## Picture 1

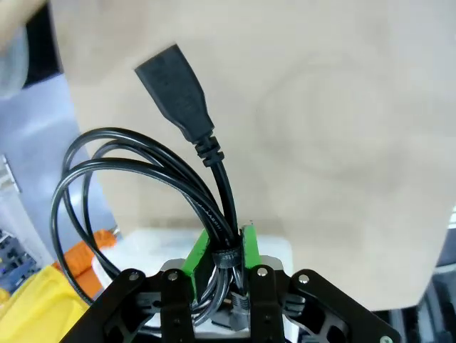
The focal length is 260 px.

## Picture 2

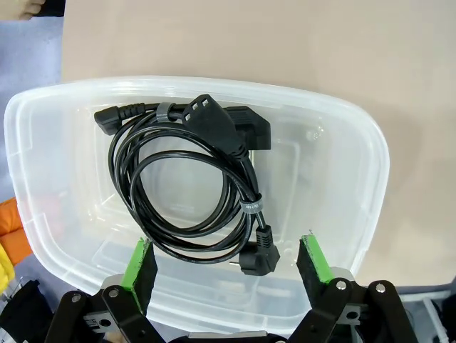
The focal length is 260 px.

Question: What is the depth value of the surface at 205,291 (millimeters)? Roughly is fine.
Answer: roughly 246 mm

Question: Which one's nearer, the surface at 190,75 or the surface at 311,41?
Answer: the surface at 311,41

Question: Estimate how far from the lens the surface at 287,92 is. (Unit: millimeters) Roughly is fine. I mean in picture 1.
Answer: roughly 285 mm

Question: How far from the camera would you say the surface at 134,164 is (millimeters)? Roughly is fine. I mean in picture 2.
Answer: roughly 272 mm

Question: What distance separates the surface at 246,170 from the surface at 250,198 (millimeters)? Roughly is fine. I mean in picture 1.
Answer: roughly 44 mm

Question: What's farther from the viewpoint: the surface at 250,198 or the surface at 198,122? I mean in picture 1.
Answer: the surface at 250,198

